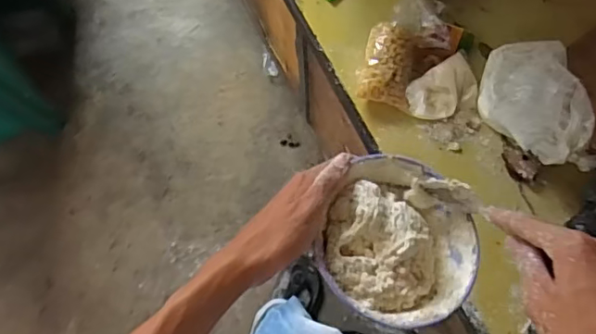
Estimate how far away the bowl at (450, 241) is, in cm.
47.6
